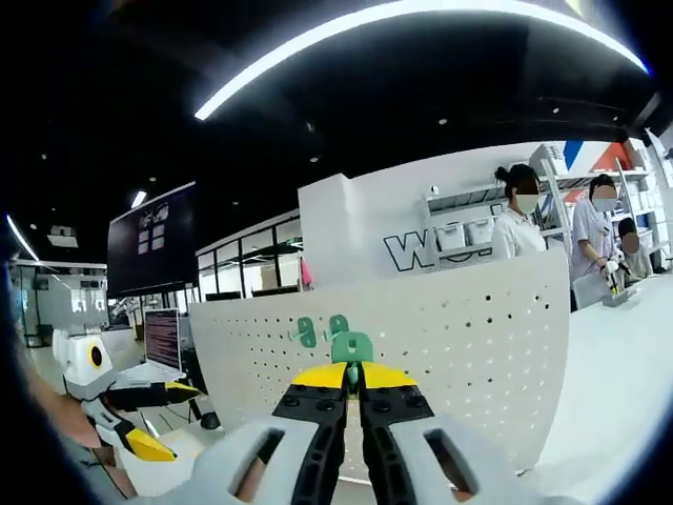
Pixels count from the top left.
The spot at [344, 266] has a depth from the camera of 2.79m.
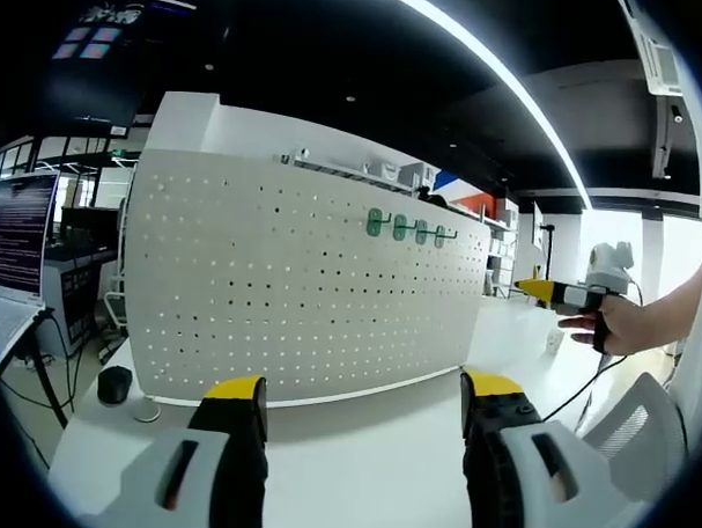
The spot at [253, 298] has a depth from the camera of 0.31m.
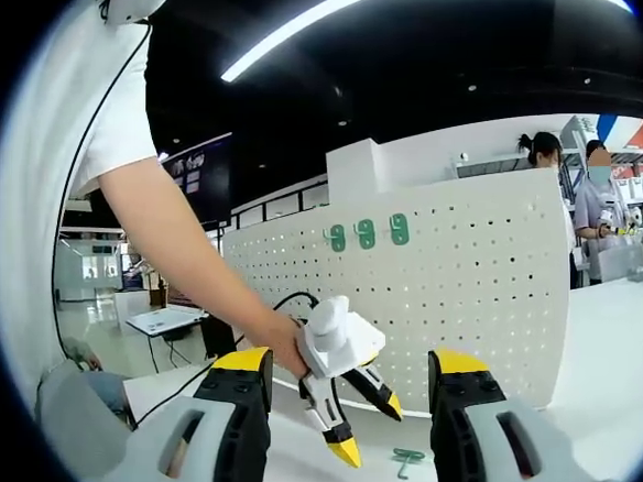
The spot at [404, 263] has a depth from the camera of 0.31m.
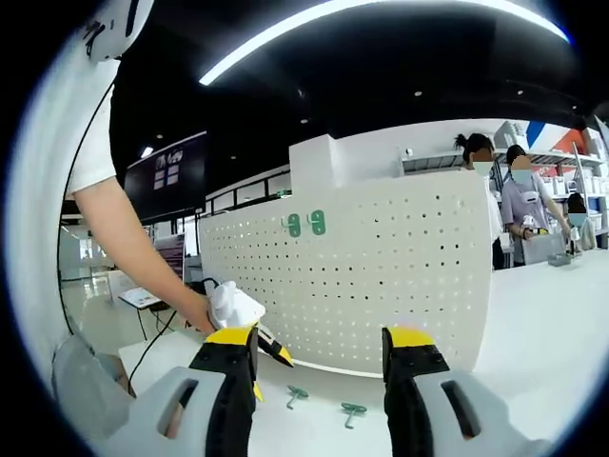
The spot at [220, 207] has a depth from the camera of 4.85m.
